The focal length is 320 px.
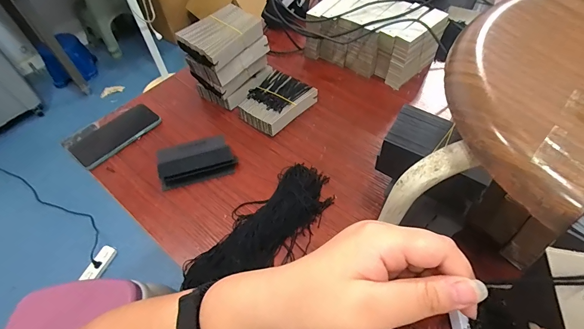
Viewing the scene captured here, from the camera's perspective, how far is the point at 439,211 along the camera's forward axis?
0.41 meters

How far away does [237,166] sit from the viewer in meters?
0.57

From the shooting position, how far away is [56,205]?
1.44m

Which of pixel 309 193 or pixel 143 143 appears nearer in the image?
pixel 309 193

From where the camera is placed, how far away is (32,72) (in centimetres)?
214.4

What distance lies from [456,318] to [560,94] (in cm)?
28.0

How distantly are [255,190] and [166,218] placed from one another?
0.15 m

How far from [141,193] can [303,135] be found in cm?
30.6

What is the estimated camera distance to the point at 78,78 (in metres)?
1.97

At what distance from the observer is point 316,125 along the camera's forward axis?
0.62 m

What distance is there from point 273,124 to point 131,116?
290 millimetres

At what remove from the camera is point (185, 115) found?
71.7 centimetres

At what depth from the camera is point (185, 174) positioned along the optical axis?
0.55 metres

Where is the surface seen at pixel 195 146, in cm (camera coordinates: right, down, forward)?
(-17.9, -3.3, 60.0)

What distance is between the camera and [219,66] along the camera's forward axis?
56.6 cm

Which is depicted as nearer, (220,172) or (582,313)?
(582,313)

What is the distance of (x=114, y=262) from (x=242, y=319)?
4.070ft

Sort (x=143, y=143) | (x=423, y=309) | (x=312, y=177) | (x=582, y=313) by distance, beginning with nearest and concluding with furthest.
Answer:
(x=582, y=313)
(x=423, y=309)
(x=312, y=177)
(x=143, y=143)

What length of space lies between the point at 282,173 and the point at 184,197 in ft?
0.56

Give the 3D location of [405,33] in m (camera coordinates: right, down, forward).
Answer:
(0.212, -0.243, 0.604)

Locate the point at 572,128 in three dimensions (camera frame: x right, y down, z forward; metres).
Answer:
(0.170, -0.022, 0.197)

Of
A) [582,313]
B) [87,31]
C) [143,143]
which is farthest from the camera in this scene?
[87,31]

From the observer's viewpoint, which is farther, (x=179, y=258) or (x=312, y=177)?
(x=312, y=177)
